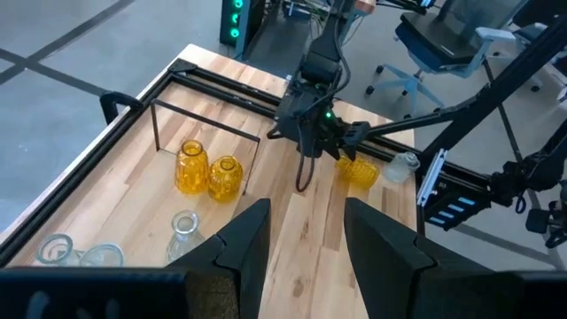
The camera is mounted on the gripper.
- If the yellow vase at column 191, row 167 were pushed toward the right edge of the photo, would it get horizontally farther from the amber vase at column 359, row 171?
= no
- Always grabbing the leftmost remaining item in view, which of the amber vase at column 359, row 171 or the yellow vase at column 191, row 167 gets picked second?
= the amber vase
